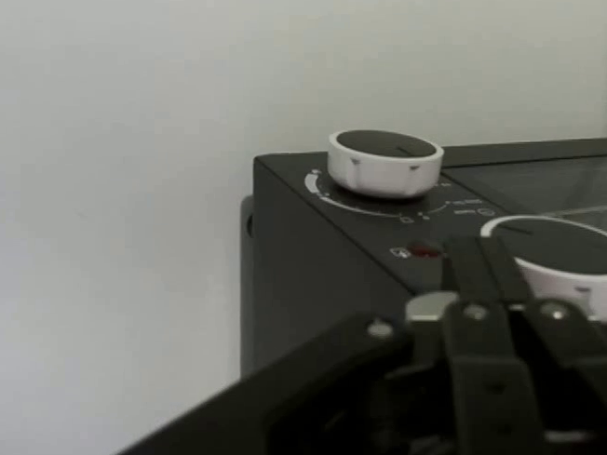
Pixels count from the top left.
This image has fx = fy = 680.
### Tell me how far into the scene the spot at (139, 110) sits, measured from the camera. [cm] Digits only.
26.9

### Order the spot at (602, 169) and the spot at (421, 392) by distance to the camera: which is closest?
spot at (421, 392)

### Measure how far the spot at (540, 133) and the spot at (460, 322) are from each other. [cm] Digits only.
26.4

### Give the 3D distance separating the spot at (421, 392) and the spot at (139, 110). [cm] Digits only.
18.5

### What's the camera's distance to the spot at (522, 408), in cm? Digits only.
9.2

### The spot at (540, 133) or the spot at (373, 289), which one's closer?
spot at (373, 289)

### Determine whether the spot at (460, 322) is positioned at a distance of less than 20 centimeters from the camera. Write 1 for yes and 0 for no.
1

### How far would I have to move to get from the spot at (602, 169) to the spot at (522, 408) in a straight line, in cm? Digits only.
24.6

